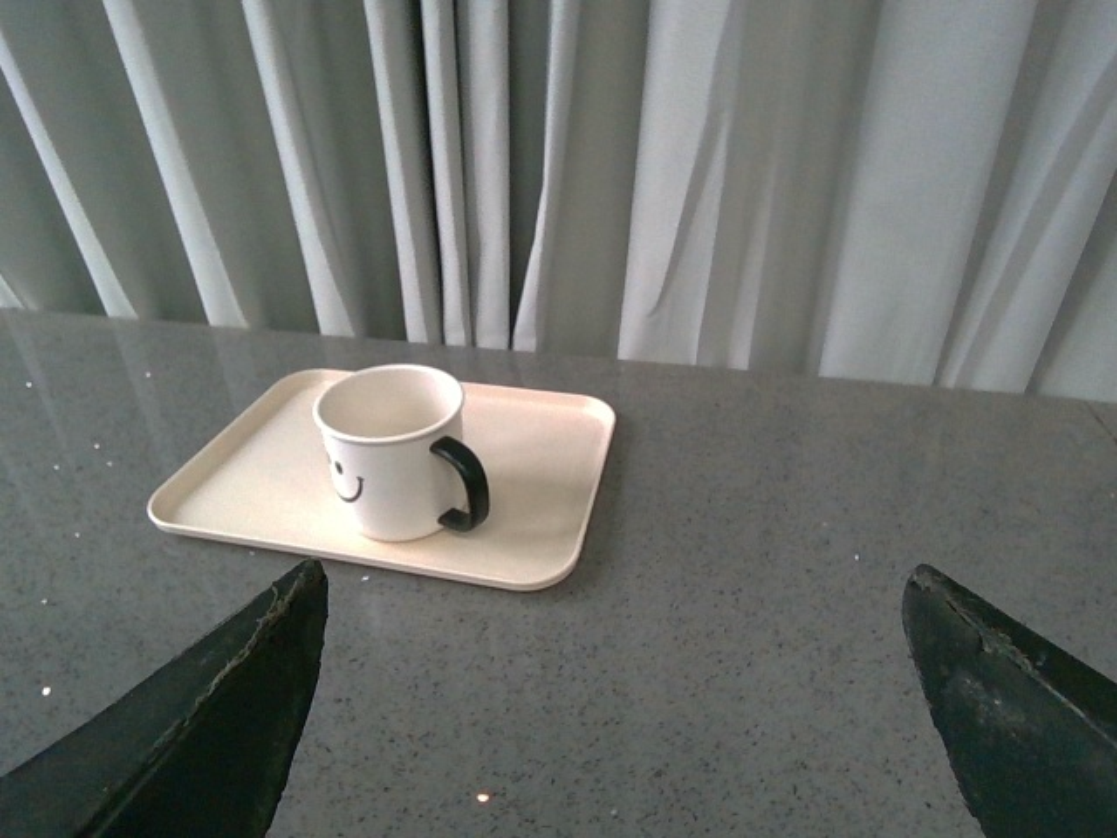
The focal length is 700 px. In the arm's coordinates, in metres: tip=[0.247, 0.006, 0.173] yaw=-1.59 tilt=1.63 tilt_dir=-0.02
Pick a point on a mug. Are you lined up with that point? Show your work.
Mug: at (405, 470)
Going straight down, the gripper lands: below the image
Error right in the image ≈ -0.103 m
Error up in the image ≈ 0.280 m
Image right, in the arm's axes = (cos(yaw), sin(yaw)) = (cos(-1.59), sin(-1.59)) = (-0.019, -1.000)
Image up, in the arm's axes = (-sin(yaw), cos(yaw)) = (1.000, -0.019)
Move = error right × image right + error up × image up = -0.103 × (-0.019, -1.000) + 0.280 × (1.000, -0.019) = (0.282, 0.098) m
New position = tip + move = (0.247, 0.006) + (0.282, 0.098) = (0.529, 0.104) m
Distance to move = √(0.282² + 0.098²) = 0.299 m
Lined up (within 0.02 m)? 0.299 ≥ 0.02, so no
